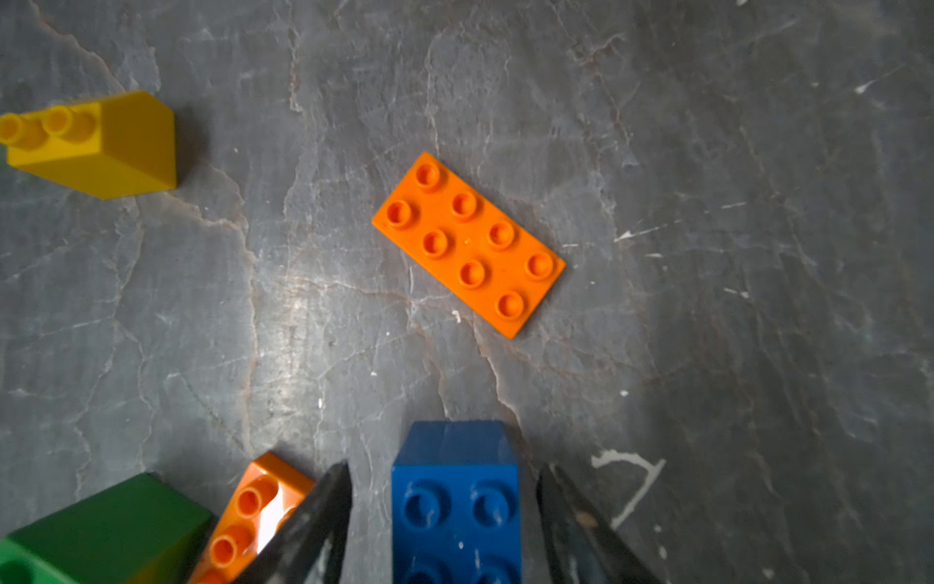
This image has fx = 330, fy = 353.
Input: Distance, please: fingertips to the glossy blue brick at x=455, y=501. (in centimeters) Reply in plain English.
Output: It measures 2.1 cm.
